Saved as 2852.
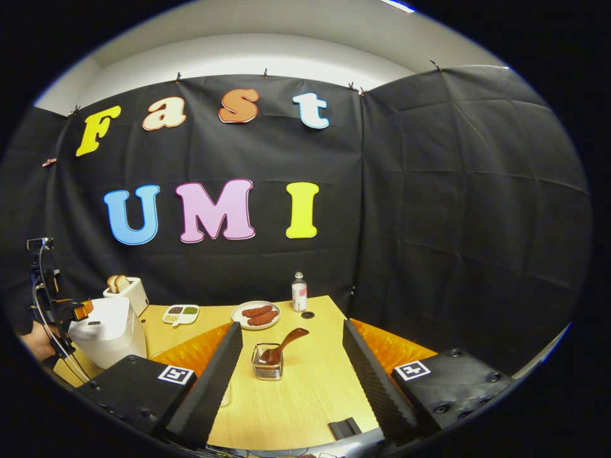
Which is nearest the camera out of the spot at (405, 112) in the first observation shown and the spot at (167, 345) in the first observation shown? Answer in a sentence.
Between the spot at (167, 345) in the first observation shown and the spot at (405, 112) in the first observation shown, the nearer to the camera turns out to be the spot at (167, 345) in the first observation shown.
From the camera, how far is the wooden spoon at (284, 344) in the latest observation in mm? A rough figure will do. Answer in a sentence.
The camera depth at the wooden spoon at (284, 344) in the latest observation is 427 mm.
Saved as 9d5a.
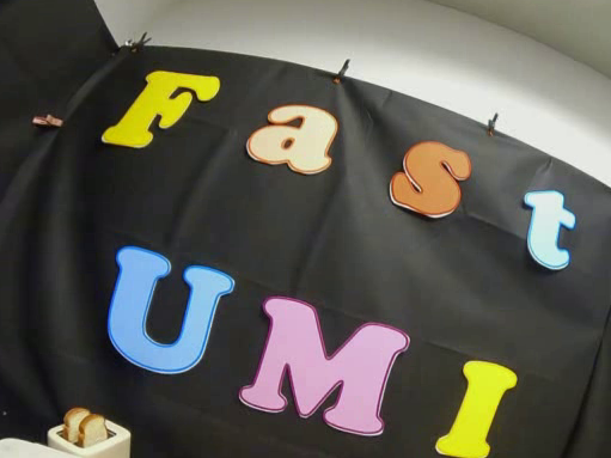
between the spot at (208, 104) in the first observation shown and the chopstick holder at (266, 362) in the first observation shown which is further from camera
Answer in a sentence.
Depth comparison of the spot at (208, 104) in the first observation shown and the chopstick holder at (266, 362) in the first observation shown: the farther is the spot at (208, 104) in the first observation shown.
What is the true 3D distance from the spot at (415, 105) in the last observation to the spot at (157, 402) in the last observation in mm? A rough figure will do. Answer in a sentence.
distance from the spot at (415, 105) in the last observation to the spot at (157, 402) in the last observation is roughly 1262 mm
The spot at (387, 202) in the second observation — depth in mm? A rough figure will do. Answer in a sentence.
From where the picture was taken, the spot at (387, 202) in the second observation is about 1065 mm away.
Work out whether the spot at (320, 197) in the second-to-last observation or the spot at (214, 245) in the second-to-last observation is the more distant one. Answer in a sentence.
Given the spot at (320, 197) in the second-to-last observation and the spot at (214, 245) in the second-to-last observation, the farther one from the lens is the spot at (320, 197) in the second-to-last observation.
